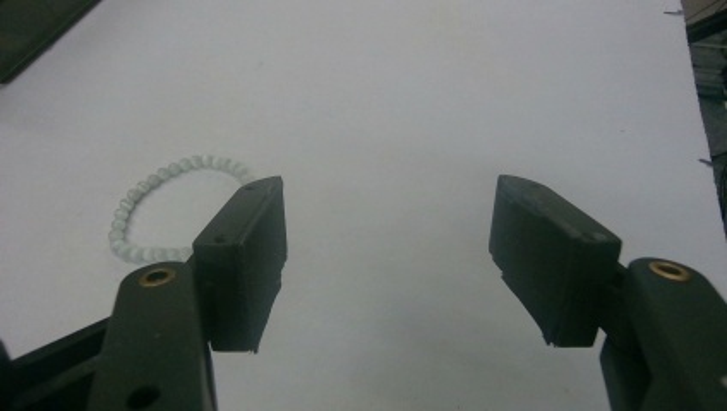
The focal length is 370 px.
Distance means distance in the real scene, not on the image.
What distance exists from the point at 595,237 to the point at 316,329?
10.8 cm

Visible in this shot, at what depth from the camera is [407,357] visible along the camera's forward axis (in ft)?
0.460

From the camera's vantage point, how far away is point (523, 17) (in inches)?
9.73

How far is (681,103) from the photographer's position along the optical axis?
0.200 metres

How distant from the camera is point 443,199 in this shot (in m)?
0.176

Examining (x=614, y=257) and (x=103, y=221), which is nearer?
(x=614, y=257)

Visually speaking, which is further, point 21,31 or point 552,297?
point 21,31

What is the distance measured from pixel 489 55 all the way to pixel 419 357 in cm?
18.3

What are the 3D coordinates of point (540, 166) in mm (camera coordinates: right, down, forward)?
(88, -19, 183)

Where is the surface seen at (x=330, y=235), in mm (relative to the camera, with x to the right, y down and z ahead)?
(-15, 14, 170)

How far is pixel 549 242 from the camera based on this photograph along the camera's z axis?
7.8cm

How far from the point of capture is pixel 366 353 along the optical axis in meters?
0.142

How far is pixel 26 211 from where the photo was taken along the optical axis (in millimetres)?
187

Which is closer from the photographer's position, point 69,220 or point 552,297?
point 552,297

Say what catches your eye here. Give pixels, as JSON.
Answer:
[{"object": "bracelet", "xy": [146, 213]}]

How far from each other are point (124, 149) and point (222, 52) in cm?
9.1

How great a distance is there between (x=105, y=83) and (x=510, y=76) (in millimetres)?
253

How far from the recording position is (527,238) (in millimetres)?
86
